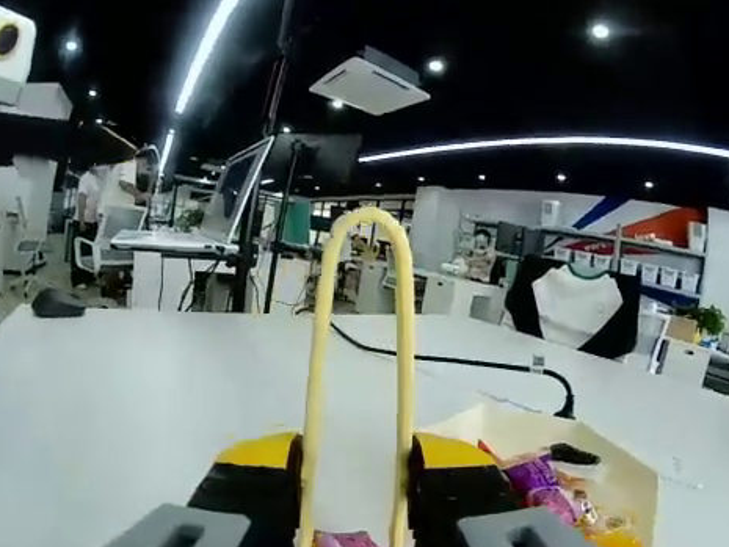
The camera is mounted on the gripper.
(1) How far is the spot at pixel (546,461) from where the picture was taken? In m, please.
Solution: I'd estimate 0.163 m.
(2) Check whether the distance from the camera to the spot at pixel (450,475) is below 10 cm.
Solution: Yes
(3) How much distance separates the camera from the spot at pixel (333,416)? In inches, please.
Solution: Looks like 11.4 in.
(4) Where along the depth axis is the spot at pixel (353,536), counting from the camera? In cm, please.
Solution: 12.8 cm or so.
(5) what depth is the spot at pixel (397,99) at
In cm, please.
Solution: Close to 298.4 cm.
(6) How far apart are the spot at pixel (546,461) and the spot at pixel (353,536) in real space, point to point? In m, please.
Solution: Around 0.129 m.
